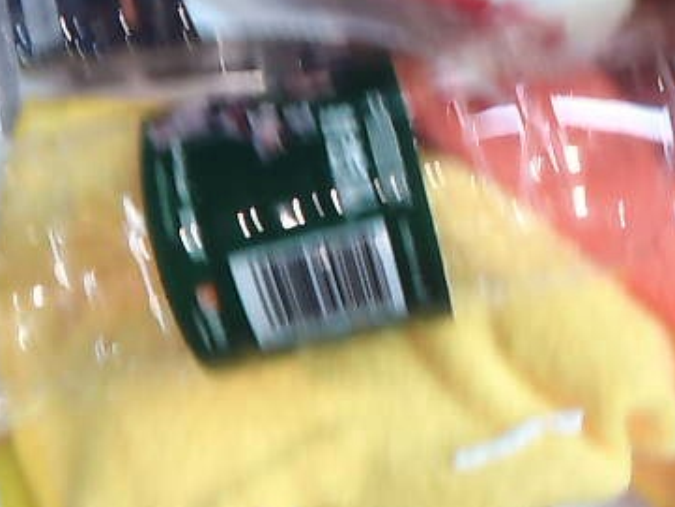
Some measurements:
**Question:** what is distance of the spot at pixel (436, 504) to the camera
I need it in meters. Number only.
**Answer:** 0.204

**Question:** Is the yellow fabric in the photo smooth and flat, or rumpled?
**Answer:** Rumpled

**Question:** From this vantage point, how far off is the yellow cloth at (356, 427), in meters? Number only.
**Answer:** 0.209

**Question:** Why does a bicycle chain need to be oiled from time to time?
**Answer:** Oil reduces friction and wear and helps to prevent rust.

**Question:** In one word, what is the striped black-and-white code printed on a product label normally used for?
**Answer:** Scanning

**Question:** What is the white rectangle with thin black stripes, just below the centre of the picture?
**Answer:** A barcode

